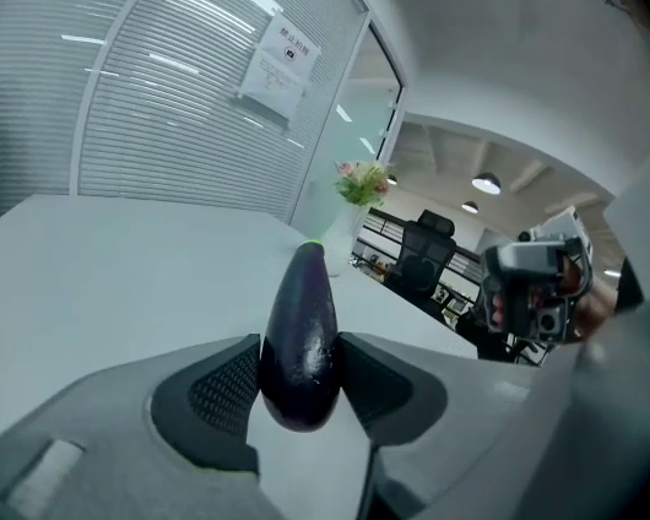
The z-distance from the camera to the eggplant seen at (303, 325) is 0.11 metres.
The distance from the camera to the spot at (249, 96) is 0.58 metres.
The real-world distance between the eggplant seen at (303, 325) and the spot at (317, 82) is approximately 1.23 metres.
